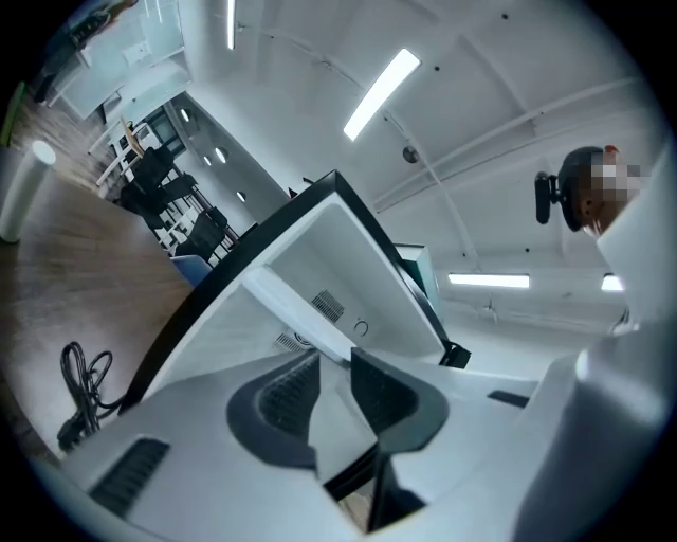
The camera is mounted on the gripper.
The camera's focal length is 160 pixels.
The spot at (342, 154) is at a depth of 2754 millimeters.
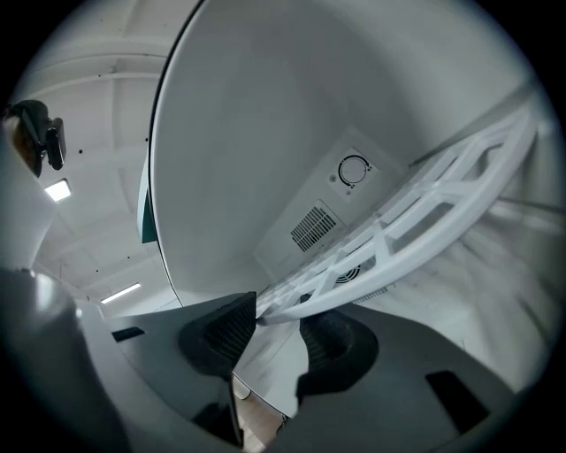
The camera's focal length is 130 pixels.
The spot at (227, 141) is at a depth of 81 millimeters.
